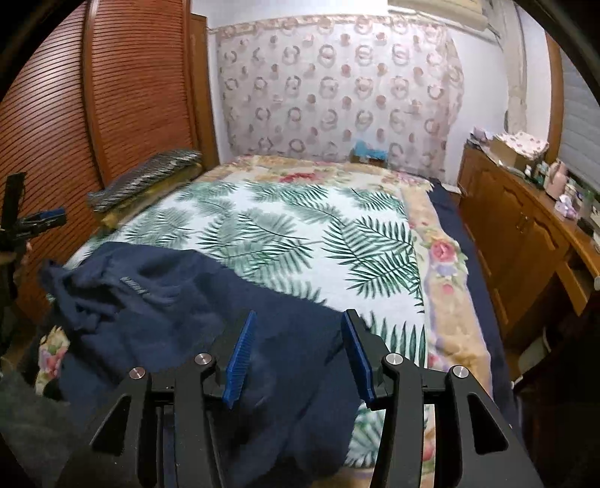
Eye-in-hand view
Depth estimate for the bed at (285, 225), please. Give it in m.
0.373
